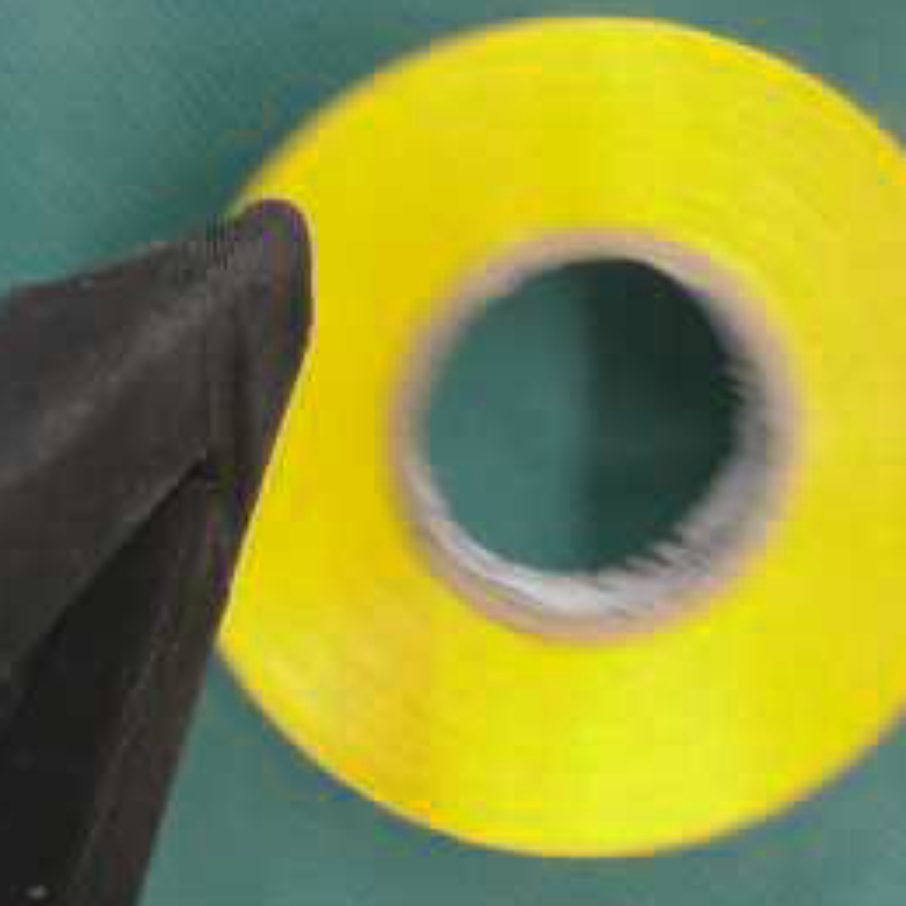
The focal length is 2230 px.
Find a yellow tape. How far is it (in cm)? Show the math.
Pixel: (515, 725)
Endpoints: (596, 852), (642, 21)
Size in the image = √((642 - 596)² + (852 - 21)²) = 832 px
Real size ≈ 7.5 cm
Depth = focal length · real size / size in the image = 2230 · 7.5 / 832 = 20.1 cm
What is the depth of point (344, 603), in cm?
19.9
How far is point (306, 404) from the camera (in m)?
0.198
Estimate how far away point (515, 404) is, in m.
0.217
